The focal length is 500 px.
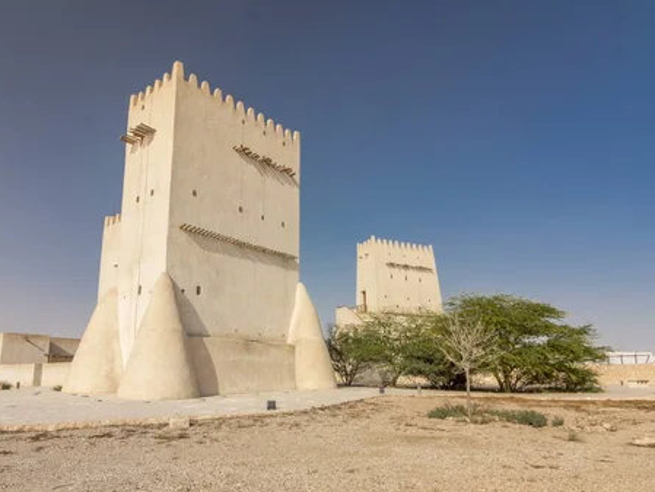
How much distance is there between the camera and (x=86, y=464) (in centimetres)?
672

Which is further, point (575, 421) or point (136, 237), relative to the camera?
point (136, 237)

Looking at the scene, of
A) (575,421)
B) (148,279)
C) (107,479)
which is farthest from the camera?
(148,279)

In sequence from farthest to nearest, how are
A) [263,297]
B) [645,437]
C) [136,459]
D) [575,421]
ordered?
[263,297]
[575,421]
[645,437]
[136,459]

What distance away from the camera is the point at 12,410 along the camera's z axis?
40.4 feet

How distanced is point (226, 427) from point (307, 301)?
1450 centimetres

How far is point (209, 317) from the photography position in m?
20.4

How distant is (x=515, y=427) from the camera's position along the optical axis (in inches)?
454

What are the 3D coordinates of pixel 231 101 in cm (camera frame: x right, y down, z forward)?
(-460, -688, 2341)

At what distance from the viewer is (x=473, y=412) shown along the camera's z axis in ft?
45.1

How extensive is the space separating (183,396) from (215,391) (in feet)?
8.36

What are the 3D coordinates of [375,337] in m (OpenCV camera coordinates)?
(2.66, 5.14, 27.92)

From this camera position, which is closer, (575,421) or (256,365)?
(575,421)

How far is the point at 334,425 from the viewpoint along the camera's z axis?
11487 mm

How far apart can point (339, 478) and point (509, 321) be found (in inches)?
726

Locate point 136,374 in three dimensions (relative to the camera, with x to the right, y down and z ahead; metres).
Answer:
(-6.47, 4.34, 16.43)

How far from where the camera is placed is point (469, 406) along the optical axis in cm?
1265

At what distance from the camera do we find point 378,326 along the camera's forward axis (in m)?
29.0

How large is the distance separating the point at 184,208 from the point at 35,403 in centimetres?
890

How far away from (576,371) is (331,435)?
688 inches

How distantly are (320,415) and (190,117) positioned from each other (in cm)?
1386

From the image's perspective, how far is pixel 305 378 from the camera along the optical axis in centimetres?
2318

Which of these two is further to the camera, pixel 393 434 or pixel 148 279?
pixel 148 279
